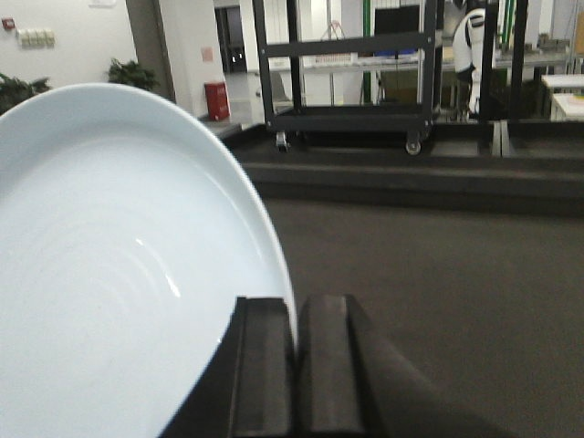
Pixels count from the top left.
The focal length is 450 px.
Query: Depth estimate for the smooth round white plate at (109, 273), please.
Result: around 6.7 inches
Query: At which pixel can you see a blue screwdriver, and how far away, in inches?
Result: blue screwdriver not visible
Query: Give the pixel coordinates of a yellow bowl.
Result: not in this picture
